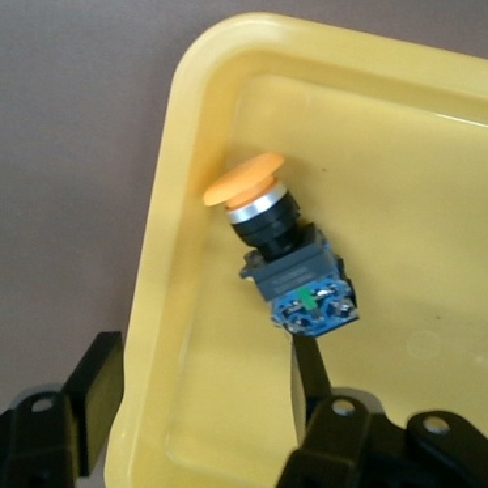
the tray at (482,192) depth along approach from the fingertips: 6.2 centimeters
wrist image vertical delta from the gripper's centerline to the yellow button: 5.1 centimeters up
the tray left or right of hand: right
the yellow button left/right from fingers: 1.1 centimeters to the right
